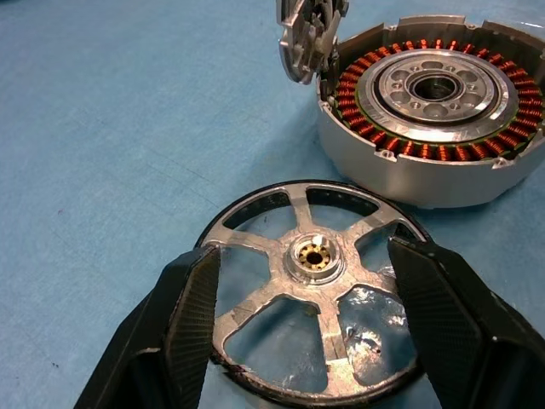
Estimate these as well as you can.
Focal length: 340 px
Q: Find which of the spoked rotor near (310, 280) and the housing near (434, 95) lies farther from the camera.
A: The housing is the farther one.
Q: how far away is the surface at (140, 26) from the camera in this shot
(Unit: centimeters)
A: 22.7 cm.
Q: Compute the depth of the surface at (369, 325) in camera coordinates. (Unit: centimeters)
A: 11.0 cm from the camera.
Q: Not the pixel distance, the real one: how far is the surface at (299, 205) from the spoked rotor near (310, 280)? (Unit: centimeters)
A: Straight line: 3.2 cm.
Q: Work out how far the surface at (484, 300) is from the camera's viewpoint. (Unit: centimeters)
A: It's 6.6 cm away.
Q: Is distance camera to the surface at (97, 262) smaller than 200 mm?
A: Yes.
